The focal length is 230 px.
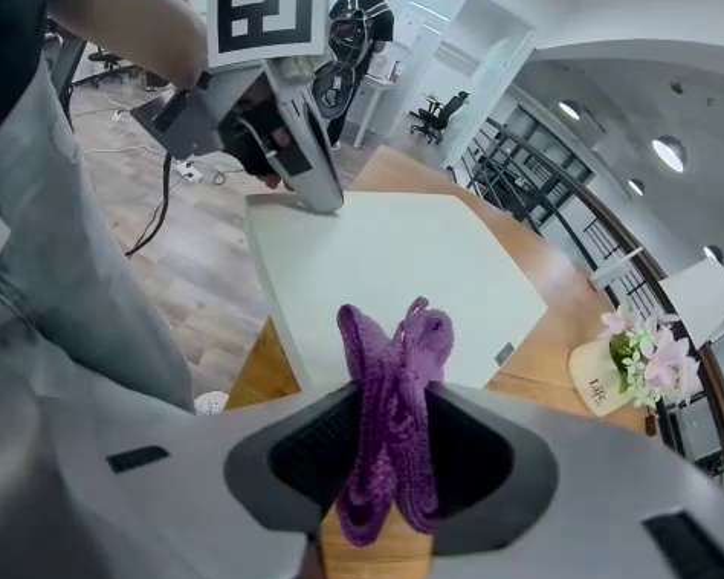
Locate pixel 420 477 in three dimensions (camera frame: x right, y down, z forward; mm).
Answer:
(21, 76, 78)

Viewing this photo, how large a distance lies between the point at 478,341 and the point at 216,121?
0.841 ft

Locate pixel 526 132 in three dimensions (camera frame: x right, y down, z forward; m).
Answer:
(3.844, -3.770, 3.963)

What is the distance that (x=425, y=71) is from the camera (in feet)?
7.362

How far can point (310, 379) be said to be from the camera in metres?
0.135

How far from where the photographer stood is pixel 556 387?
0.263m

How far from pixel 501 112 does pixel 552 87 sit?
4.138ft

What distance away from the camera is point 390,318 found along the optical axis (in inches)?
6.85

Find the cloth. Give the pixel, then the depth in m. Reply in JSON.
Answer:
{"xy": [394, 381], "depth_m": 0.100}

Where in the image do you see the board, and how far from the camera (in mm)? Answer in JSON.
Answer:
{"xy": [391, 272], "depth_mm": 202}

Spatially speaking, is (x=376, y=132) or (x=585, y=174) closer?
(x=376, y=132)

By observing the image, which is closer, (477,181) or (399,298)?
(399,298)

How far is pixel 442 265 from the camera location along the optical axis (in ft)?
0.764

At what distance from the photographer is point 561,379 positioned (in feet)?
0.904

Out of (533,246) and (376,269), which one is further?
(533,246)

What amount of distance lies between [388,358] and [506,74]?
12.897 ft

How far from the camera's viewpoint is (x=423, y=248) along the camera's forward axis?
24.0 cm

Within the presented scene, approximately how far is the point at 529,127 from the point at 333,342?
6.694 meters

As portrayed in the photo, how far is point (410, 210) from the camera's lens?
27.7 centimetres
